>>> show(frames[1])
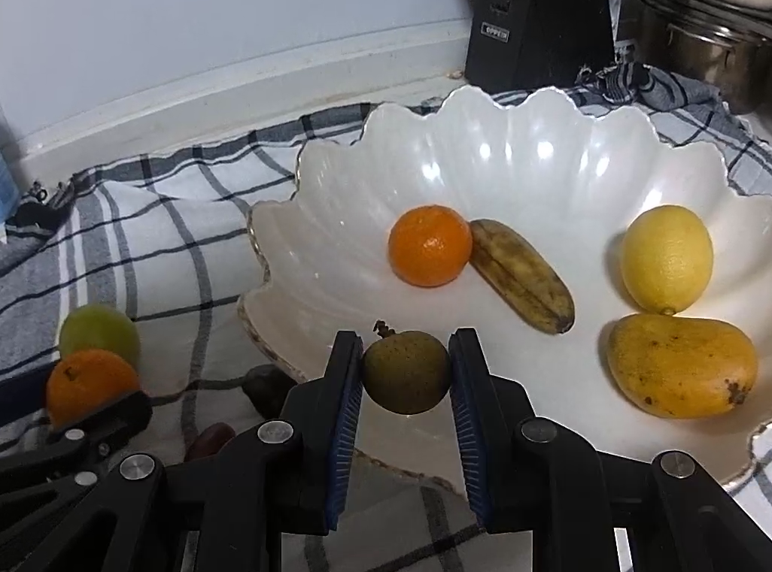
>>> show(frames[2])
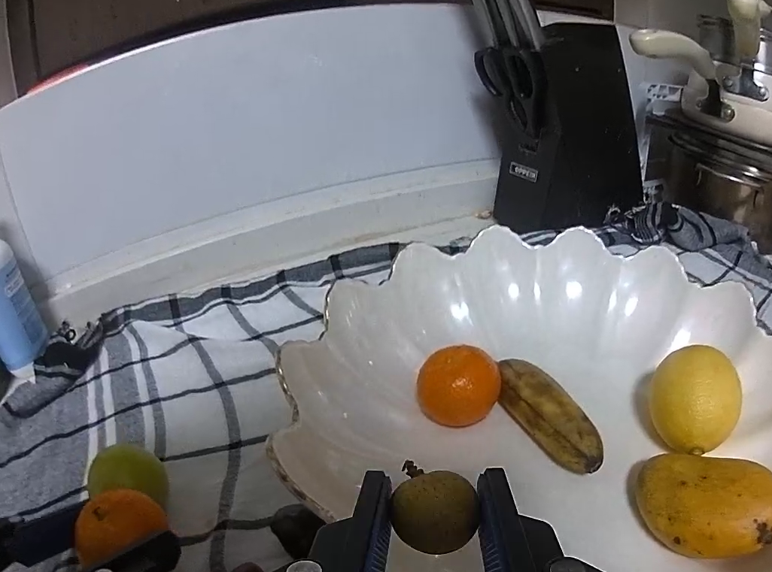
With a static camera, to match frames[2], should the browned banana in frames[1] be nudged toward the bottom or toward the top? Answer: Toward the bottom
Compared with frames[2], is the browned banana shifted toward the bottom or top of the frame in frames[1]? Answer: Top
